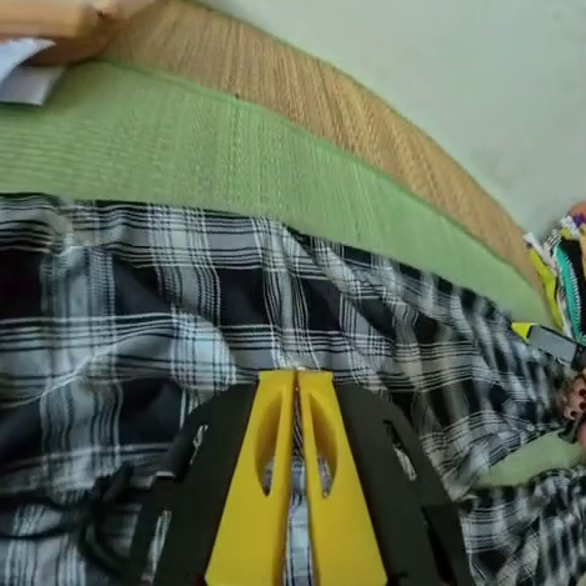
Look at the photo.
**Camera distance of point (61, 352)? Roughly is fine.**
15 centimeters.

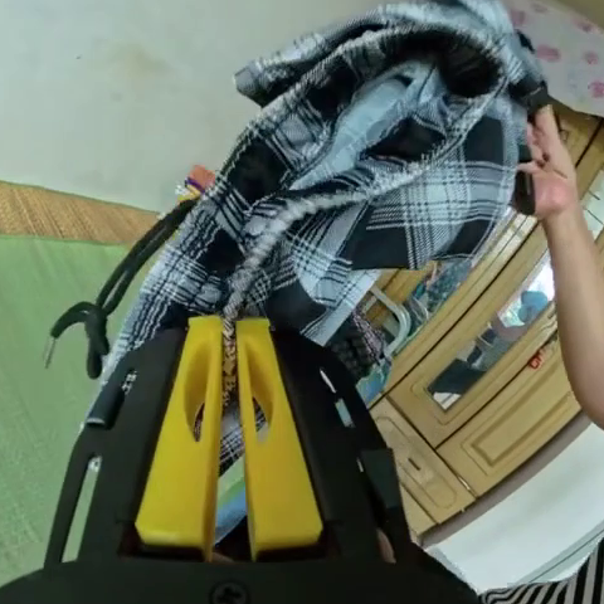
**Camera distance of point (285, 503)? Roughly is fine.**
6 centimeters.

